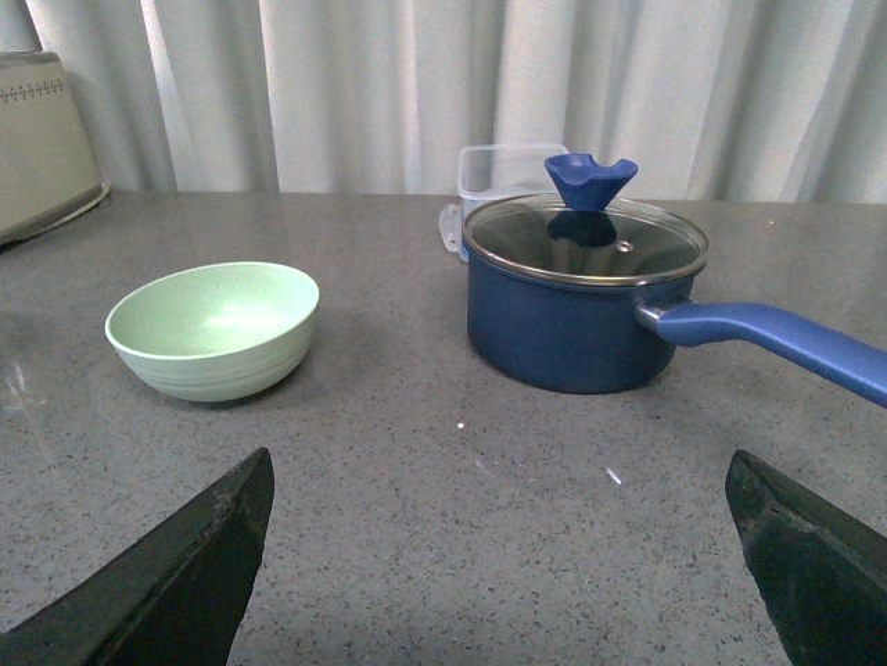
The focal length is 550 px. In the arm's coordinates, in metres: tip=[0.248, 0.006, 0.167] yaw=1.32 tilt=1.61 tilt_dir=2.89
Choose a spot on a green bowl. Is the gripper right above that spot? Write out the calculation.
Green bowl: pixel (211, 330)
Going straight down, the gripper lands: below the picture
Offset right in the picture ≈ -0.192 m
Offset up in the picture ≈ 0.300 m
Picture right, in the arm's axes = (cos(yaw), sin(yaw)) = (cos(1.32), sin(1.32)) = (0.248, 0.969)
Picture up, in the arm's axes = (-sin(yaw), cos(yaw)) = (-0.969, 0.248)
Move = offset right · picture right + offset up · picture up = -0.192 · (0.248, 0.969) + 0.300 · (-0.969, 0.248) = (-0.338, -0.112) m
Target = tip + move = (0.248, 0.006) + (-0.338, -0.112) = (-0.090, -0.106) m
Distance to move = √((-0.338)² + (-0.112)²) = 0.356 m
Lined up (within 0.02 m)? 0.356 ≥ 0.02, so no
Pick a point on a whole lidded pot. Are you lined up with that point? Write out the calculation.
Whole lidded pot: pixel (581, 300)
Going straight down, the gripper lands: below the picture
Offset right in the picture ≈ 0.073 m
Offset up in the picture ≈ 0.231 m
Picture right, in the arm's axes = (cos(yaw), sin(yaw)) = (cos(1.32), sin(1.32)) = (0.248, 0.969)
Picture up, in the arm's axes = (-sin(yaw), cos(yaw)) = (-0.969, 0.248)
Move = offset right · picture right + offset up · picture up = 0.073 · (0.248, 0.969) + 0.231 · (-0.969, 0.248) = (-0.206, 0.128) m
Target = tip + move = (0.248, 0.006) + (-0.206, 0.128) = (0.042, 0.134) m
Distance to move = √((-0.206)² + 0.128²) = 0.243 m
Lined up (within 0.02 m)? 0.243 ≥ 0.02, so no
